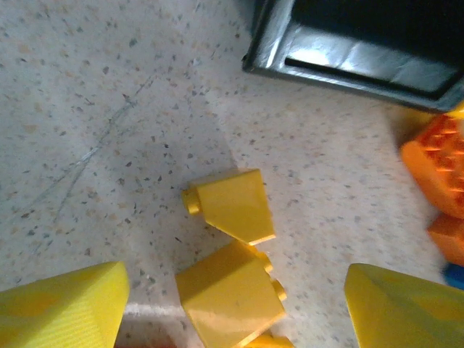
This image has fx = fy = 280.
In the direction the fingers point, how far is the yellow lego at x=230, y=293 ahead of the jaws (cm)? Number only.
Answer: 1.7
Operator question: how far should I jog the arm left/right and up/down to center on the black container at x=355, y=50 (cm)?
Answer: right: 5.2; up: 6.5
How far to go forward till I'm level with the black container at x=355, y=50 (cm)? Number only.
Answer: 6.8
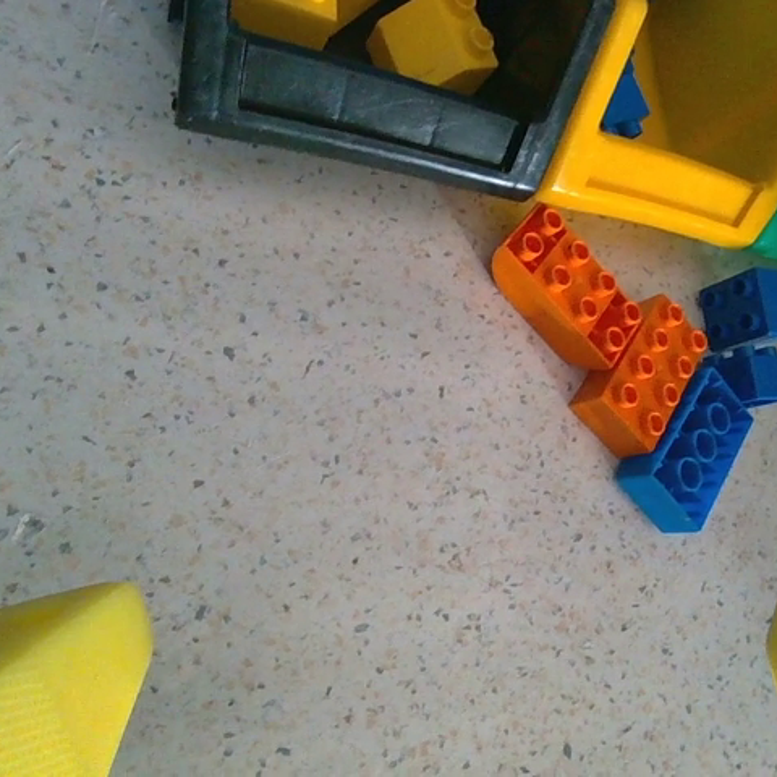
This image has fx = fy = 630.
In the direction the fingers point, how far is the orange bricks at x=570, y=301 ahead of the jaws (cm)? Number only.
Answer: 16.0
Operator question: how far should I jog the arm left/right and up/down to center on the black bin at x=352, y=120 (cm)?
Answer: left: 3.3; up: 5.9
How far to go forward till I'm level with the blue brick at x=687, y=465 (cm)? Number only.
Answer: 14.2
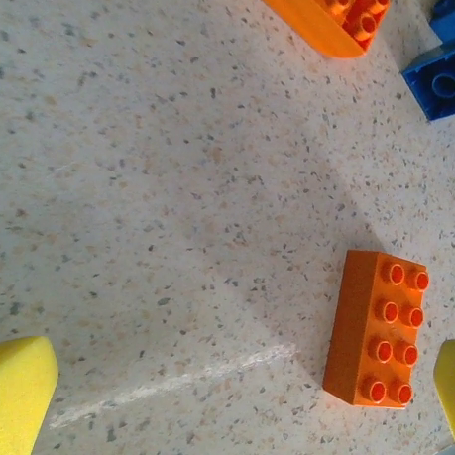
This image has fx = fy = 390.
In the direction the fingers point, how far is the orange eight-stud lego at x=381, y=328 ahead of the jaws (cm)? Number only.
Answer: 5.6
